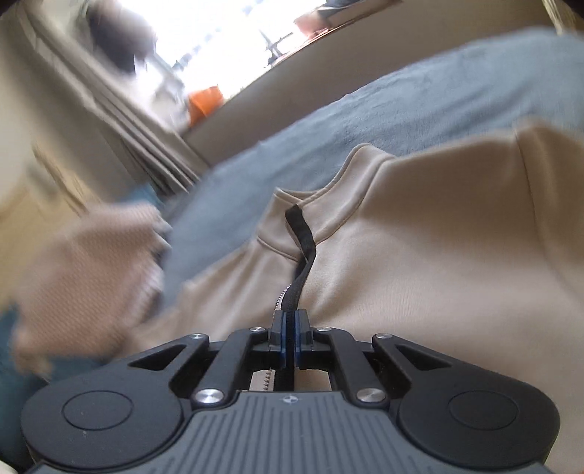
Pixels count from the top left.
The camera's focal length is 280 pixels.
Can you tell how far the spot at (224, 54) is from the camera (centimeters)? The spot at (224, 54) sits about 163.4 centimeters away.
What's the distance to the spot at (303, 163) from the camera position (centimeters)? It's about 38.0 centimeters away.
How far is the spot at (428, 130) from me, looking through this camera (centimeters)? It's 30.0 centimeters away.
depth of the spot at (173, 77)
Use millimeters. About 1557 millimeters.
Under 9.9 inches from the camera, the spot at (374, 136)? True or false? False.
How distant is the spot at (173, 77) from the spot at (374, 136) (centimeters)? Estimated: 181.3 centimeters.
